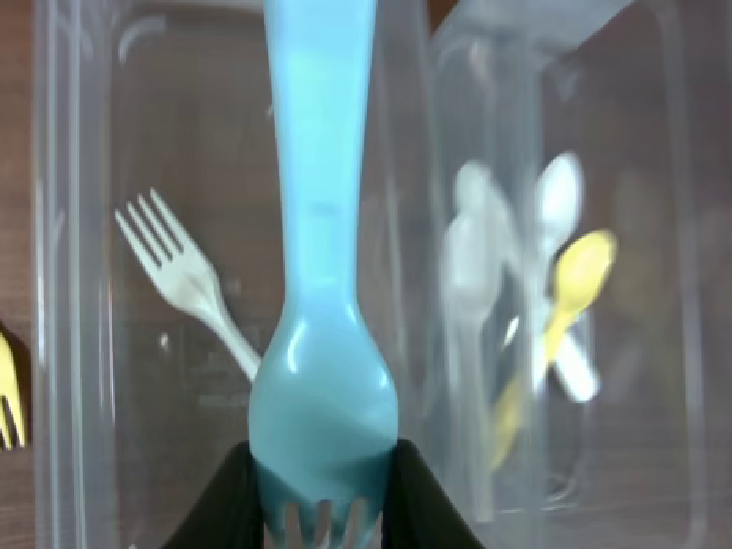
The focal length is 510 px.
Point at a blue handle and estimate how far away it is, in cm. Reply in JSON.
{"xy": [320, 30], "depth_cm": 8.3}
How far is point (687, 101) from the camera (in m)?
0.376
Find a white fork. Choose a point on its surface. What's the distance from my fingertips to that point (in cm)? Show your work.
Where the fingertips would meet: pixel (322, 465), depth ≈ 9.5 cm
White fork: pixel (177, 266), depth ≈ 24.5 cm
Ahead = object depth − fingertip depth = 24.5 − 9.5 = 15.0 cm
Right of the fingertips ≈ -7.1 cm
Down from the fingertips ≈ -4.2 cm
Total distance = √(ahead² + right² + down²) = √(15.0² + (-7.1)² + (-4.2)²) = 17.1 cm
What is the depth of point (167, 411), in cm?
24.2
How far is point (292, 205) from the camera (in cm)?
8.4
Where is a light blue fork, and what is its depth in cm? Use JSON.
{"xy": [323, 406], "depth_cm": 8.4}
